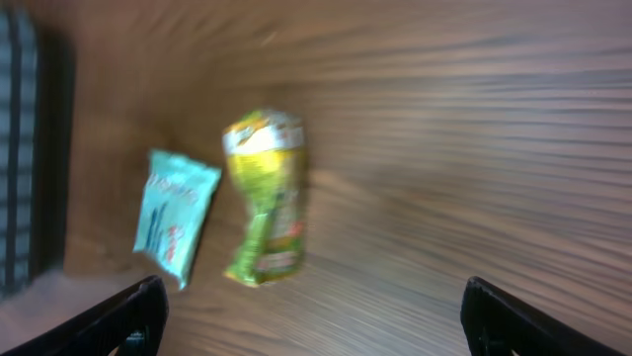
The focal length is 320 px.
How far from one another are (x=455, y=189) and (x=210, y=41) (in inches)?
10.26

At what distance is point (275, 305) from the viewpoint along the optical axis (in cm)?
30.3

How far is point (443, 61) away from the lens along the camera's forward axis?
0.23 meters

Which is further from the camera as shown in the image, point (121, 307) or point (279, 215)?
point (279, 215)

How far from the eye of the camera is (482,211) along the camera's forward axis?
0.23 m

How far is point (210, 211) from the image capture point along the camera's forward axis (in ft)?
1.07

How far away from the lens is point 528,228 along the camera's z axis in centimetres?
21.4

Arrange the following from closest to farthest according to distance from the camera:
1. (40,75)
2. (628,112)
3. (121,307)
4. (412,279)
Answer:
(121,307) < (628,112) < (412,279) < (40,75)

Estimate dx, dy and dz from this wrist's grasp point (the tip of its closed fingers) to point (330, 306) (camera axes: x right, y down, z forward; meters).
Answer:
(0.015, 0.078, 0.184)

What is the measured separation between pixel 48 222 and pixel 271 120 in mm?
373

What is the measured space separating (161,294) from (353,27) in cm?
23.5

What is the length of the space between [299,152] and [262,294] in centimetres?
14.5

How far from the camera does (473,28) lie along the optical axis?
21.9cm

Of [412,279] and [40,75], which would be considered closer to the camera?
[412,279]

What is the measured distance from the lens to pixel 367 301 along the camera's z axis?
26.4 cm

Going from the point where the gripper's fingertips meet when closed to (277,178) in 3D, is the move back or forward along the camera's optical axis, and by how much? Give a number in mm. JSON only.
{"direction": "forward", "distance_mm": 138}

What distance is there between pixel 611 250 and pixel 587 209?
0.093ft

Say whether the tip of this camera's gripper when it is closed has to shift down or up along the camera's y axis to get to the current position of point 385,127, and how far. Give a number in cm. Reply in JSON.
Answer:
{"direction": "up", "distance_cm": 7.3}

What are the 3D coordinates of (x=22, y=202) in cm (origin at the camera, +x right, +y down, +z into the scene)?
(-34.0, 3.0, 37.1)

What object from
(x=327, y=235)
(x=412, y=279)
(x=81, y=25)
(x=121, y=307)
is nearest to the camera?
(x=121, y=307)

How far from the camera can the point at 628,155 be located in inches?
7.51

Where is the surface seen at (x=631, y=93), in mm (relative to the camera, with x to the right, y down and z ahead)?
(189, -49, 188)

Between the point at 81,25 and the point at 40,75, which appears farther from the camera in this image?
the point at 81,25

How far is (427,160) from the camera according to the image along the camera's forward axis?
0.24m

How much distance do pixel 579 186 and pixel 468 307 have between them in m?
0.17

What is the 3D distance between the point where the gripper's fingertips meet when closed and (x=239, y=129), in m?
0.17

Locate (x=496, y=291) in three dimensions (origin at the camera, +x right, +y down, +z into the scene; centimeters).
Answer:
(4.7, 2.9, 8.1)
